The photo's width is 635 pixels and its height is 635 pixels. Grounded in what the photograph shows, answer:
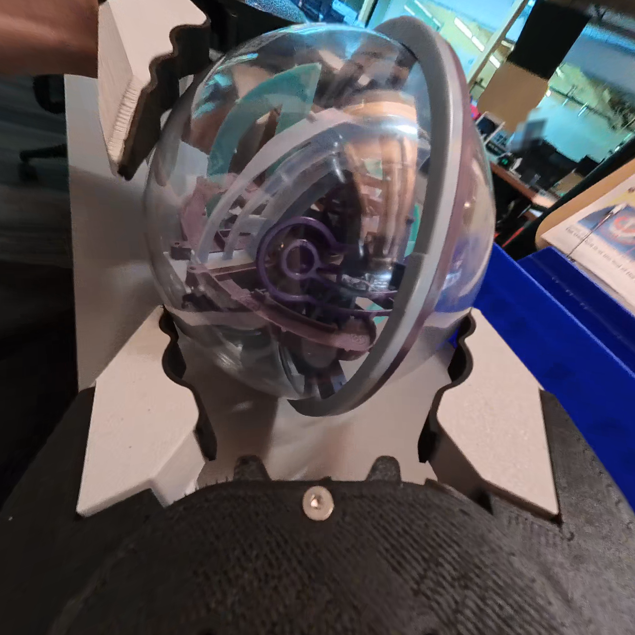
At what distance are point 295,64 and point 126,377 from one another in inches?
4.12

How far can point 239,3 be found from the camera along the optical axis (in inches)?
4.88

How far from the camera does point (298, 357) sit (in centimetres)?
9.3

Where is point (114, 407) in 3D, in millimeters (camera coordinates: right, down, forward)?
(-54, 24, 71)

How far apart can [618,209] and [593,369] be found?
31.0 centimetres

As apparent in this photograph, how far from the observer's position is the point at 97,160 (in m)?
0.24

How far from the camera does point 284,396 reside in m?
0.11

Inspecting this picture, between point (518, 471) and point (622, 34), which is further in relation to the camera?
point (622, 34)

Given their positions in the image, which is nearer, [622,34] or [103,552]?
[103,552]

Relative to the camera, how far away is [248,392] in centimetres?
16.9

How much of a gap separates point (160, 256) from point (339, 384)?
3.04 inches

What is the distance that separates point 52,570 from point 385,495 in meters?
0.06

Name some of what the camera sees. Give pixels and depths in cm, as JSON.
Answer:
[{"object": "printed sheet", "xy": [598, 237], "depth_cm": 36.0}]

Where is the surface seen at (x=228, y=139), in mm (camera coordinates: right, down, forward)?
(-27, -53, 80)

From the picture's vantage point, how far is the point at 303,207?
0.08 metres

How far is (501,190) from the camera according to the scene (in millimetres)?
1564

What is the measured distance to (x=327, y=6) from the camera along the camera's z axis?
380.4 centimetres

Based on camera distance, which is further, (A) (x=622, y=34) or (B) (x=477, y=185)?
(A) (x=622, y=34)
